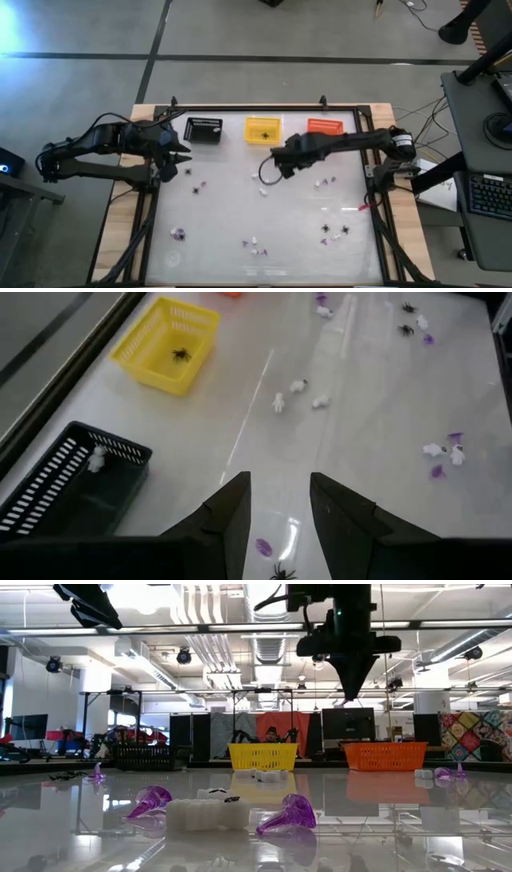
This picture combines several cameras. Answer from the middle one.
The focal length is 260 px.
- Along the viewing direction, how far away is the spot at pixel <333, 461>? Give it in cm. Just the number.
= 38.6
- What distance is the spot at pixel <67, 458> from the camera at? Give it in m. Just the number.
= 0.322
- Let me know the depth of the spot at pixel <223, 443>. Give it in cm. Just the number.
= 38.4
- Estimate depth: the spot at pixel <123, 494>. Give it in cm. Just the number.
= 33.5
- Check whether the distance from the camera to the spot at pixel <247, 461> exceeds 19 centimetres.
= Yes.
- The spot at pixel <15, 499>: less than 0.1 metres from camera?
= No.
